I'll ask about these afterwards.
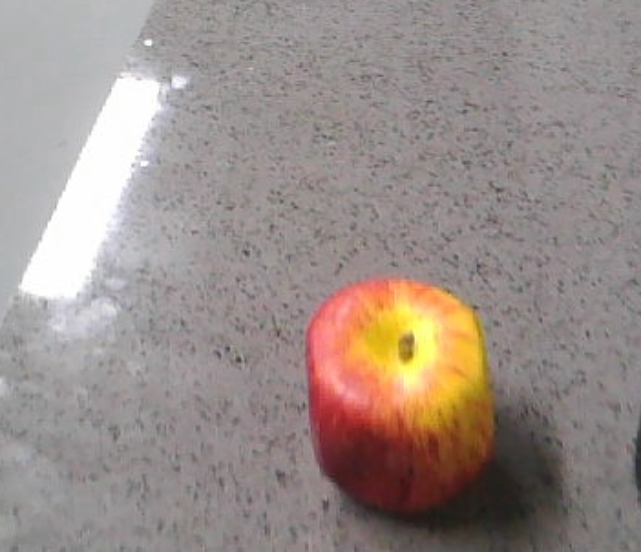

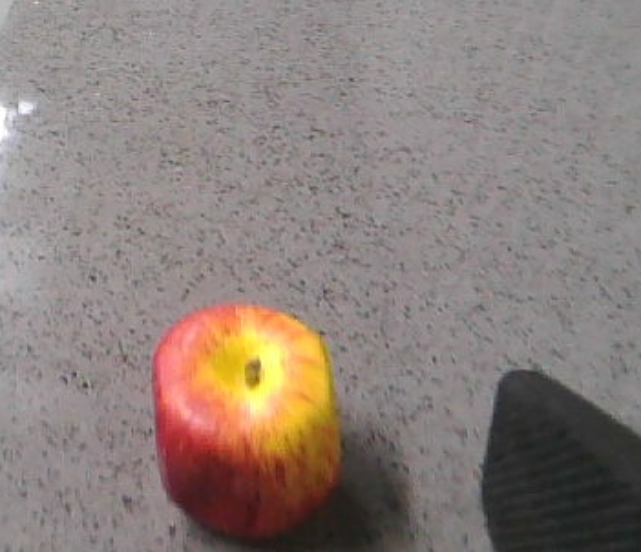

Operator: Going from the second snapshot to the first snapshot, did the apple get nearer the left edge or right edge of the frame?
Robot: Right edge.
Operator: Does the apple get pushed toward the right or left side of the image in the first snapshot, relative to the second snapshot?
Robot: Right.
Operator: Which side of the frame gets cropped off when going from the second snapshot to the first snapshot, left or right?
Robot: Right.
